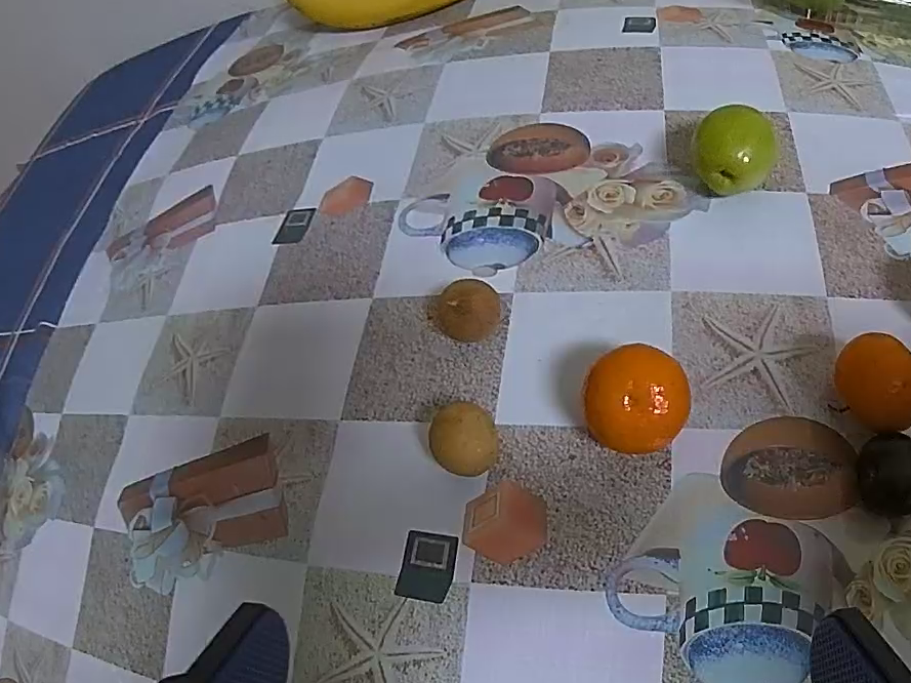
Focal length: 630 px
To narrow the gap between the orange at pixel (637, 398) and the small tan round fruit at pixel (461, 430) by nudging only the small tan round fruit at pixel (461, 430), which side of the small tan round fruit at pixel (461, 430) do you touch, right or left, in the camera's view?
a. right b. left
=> b
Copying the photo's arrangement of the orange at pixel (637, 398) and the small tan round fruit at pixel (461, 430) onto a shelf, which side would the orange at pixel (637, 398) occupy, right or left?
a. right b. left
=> a
